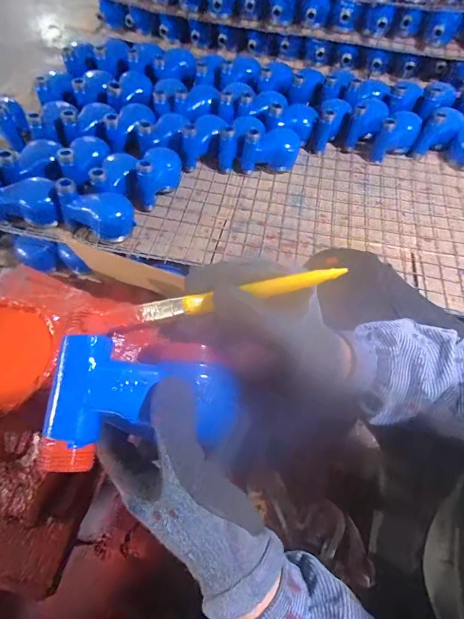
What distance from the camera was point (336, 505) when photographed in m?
0.641

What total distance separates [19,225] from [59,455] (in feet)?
1.992

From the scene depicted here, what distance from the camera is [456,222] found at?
0.739 meters

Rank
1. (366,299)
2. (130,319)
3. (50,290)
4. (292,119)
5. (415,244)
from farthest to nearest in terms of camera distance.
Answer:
(292,119), (415,244), (50,290), (366,299), (130,319)

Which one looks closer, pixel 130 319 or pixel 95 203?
pixel 130 319

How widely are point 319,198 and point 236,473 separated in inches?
23.74

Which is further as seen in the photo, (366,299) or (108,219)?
(108,219)

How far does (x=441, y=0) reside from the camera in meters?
0.794

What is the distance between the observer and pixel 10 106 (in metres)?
0.746

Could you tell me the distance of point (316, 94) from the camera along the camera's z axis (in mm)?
822

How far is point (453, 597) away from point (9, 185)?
0.829 metres

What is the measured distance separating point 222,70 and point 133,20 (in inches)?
14.02

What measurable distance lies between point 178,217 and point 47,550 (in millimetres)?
581

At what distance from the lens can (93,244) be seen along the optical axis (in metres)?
0.687

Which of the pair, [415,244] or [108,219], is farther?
[415,244]

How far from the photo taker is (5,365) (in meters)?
0.369

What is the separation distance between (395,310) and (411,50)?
2.879 feet

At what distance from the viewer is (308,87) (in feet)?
2.701

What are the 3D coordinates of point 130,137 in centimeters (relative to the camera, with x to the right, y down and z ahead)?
(-22.3, -37.9, 77.2)

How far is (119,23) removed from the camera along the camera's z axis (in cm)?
96.6

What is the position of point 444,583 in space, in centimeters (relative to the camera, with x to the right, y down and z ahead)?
(18.6, 24.0, 30.6)

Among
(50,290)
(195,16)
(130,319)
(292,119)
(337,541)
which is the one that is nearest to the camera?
(130,319)

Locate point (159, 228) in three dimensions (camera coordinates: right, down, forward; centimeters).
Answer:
(-14.7, -16.3, 70.9)
